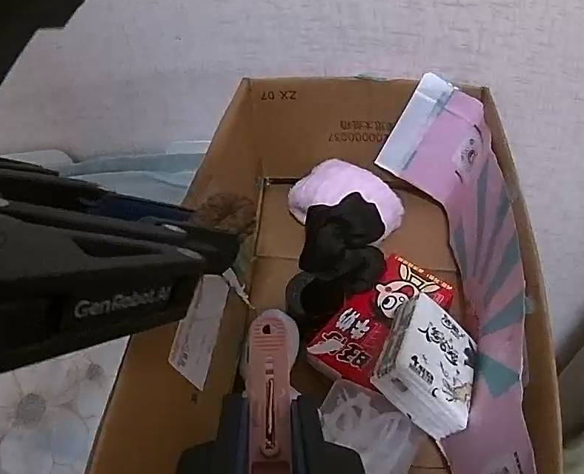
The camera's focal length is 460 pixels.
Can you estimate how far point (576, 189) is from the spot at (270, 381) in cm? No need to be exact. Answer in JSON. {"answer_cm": 32}
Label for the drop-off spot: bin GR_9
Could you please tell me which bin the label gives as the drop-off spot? Bin GR_9
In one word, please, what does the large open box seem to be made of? Cardboard
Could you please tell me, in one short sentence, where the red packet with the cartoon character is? The red packet is inside the open box, next to a white packet with black printed drawings.
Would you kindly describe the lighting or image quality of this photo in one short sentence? The lighting is soft and rather muted, and the image looks slightly soft and grainy.
